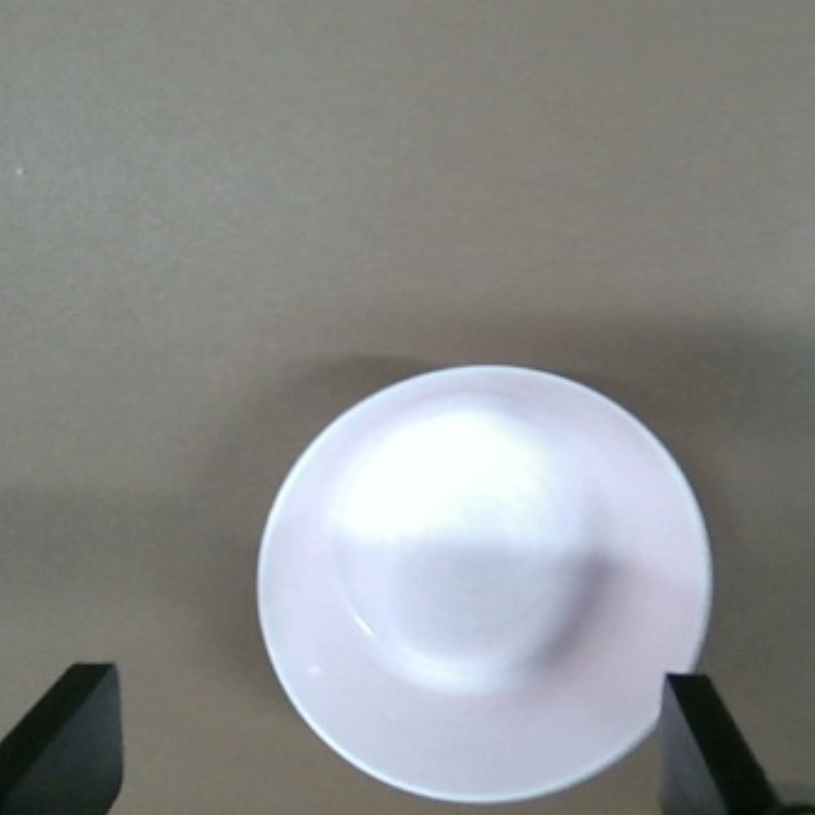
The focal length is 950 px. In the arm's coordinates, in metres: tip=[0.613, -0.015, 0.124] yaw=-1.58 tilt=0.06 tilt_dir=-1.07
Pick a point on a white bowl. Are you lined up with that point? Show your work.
White bowl: pixel (487, 563)
Going straight down, the gripper lands at: (397, 557)
Offset right in the image ≈ 0.028 m
Offset up in the image ≈ -0.003 m
Image right, in the arm's axes = (cos(yaw), sin(yaw)) = (cos(-1.58), sin(-1.58)) = (-0.009, -1.000)
Image up, in the arm's axes = (-sin(yaw), cos(yaw)) = (1.000, -0.009)
Move = offset right × image right + offset up × image up = 0.028 × (-0.009, -1.000) + (-0.003) × (1.000, -0.009) = (-0.003, -0.028) m
Goal = tip + move = (0.613, -0.015) + (-0.003, -0.028) = (0.610, -0.043) m
Distance to move = √((-0.003)² + (-0.028)²) = 0.028 m
Lined up (within 0.02 m)? 0.028 ≥ 0.02, so no
